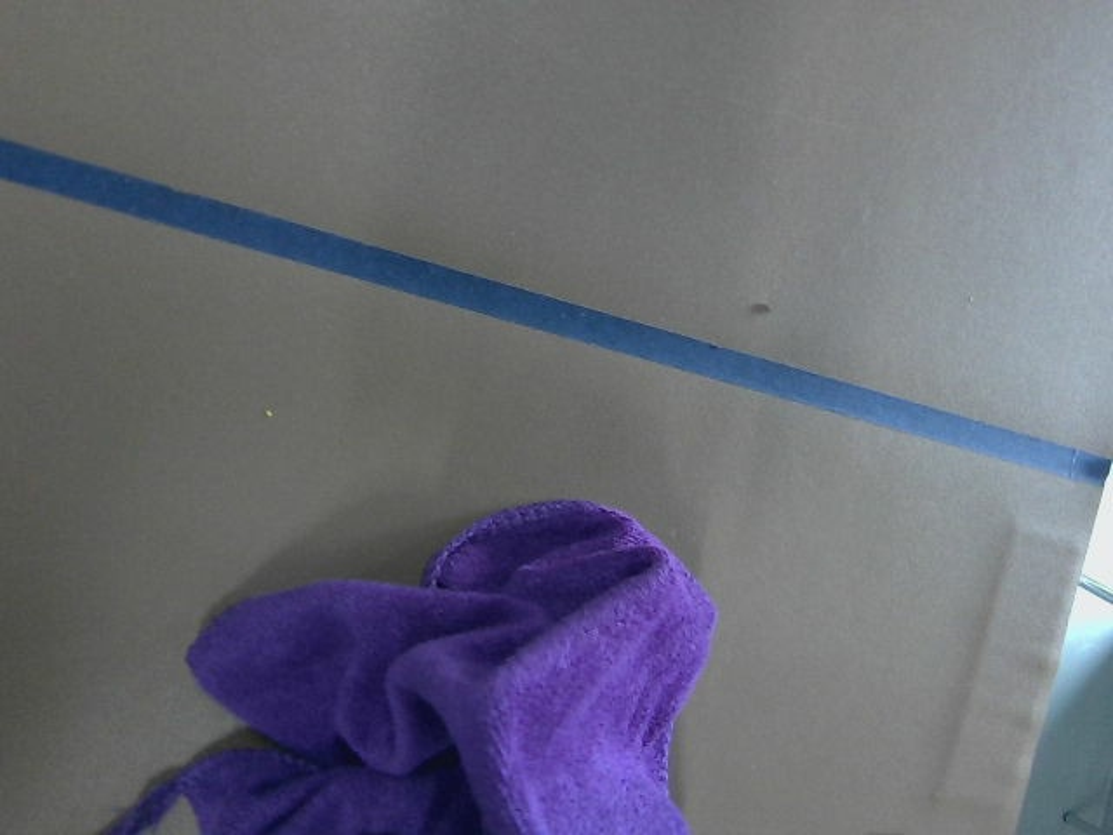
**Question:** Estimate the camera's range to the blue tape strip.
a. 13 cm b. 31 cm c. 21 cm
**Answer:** c.

